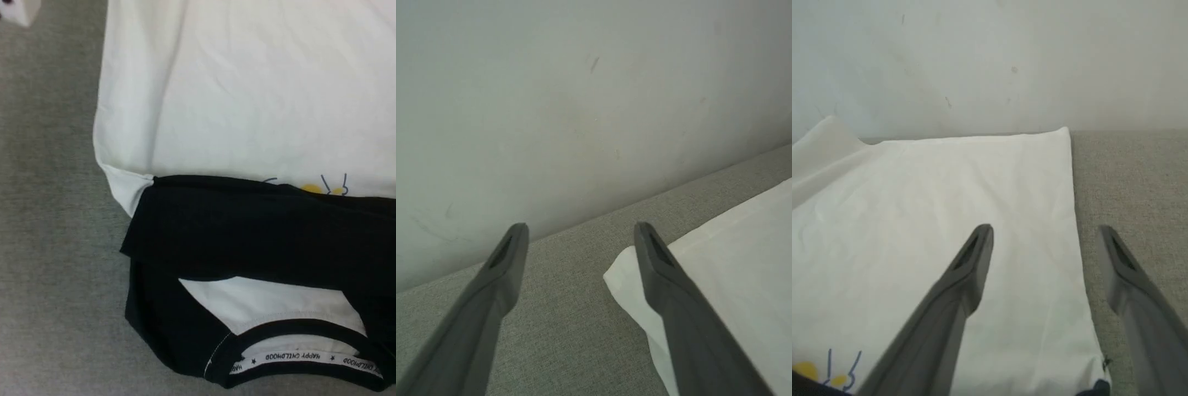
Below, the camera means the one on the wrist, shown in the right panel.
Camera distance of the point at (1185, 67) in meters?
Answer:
Approx. 0.342 meters
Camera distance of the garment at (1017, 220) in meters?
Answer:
Approx. 0.212 meters
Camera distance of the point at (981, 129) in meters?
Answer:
Approx. 0.505 meters
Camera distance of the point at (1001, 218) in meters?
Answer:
Approx. 0.218 meters
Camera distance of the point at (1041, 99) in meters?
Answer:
Approx. 0.436 meters
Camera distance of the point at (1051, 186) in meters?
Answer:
Approx. 0.233 meters
